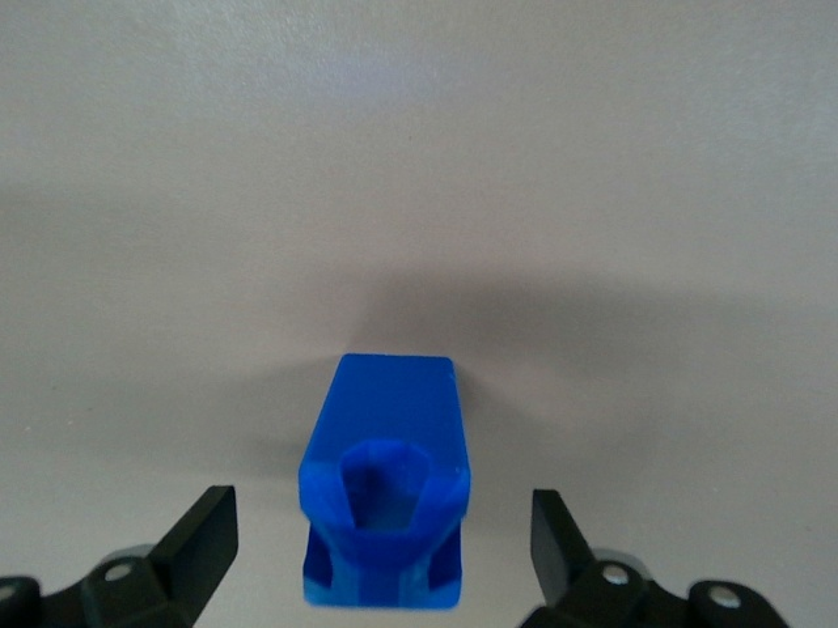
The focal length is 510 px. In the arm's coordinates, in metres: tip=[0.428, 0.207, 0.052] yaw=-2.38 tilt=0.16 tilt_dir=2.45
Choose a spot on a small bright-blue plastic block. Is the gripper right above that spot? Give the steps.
Small bright-blue plastic block: at (385, 476)
Spot straight below the gripper: (393, 487)
Gap right in the image ≈ -0.002 m
Gap up in the image ≈ 0.011 m
Image right, in the arm's axes = (cos(yaw), sin(yaw)) = (cos(-2.38), sin(-2.38)) = (-0.724, -0.690)
Image up, in the arm's axes = (-sin(yaw), cos(yaw)) = (0.690, -0.724)
Move = gap right × image right + gap up × image up = -0.002 × (-0.724, -0.690) + 0.011 × (0.690, -0.724) = (0.009, -0.007) m
New position = tip + move = (0.428, 0.207) + (0.009, -0.007) = (0.437, 0.200) m
Length of the move = √(0.009² + (-0.007)²) = 0.011 m
Lined up (within 0.02 m)? 0.011 < 0.02, so yes
